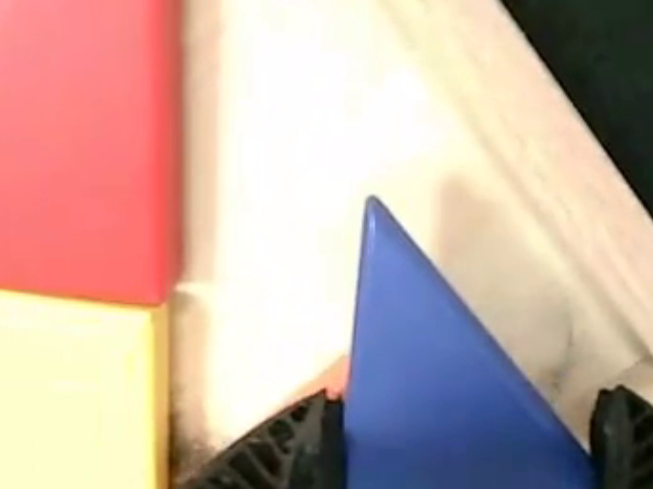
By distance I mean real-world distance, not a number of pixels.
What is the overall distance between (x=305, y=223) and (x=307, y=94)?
1.9cm

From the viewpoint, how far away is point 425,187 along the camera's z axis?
12.3 centimetres

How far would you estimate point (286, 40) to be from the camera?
118 mm

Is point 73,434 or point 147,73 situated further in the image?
point 73,434

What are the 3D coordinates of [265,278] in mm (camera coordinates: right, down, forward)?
(-9, 5, 132)

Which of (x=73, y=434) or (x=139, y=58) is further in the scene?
(x=73, y=434)

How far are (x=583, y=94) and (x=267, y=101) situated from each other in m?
0.043

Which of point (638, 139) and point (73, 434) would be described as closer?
point (638, 139)

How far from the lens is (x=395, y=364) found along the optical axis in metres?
0.121

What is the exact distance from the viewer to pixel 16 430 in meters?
0.140

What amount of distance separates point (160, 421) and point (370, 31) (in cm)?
6.8

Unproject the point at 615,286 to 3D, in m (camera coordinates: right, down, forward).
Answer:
(0.042, 0.006, 0.123)

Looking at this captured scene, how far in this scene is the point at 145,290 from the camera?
0.127 m

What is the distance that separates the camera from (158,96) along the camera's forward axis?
0.391 ft

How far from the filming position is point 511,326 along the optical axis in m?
0.129

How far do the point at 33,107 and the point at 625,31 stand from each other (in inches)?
3.08

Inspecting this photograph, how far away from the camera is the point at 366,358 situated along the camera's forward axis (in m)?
0.122

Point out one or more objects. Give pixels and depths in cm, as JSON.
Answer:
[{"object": "red triangle", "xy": [8, 92], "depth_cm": 11.9}, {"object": "blue triangle", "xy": [436, 436], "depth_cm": 12.4}]
